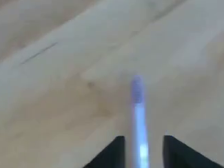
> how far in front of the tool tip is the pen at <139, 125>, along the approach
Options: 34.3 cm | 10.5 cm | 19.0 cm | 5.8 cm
5.8 cm
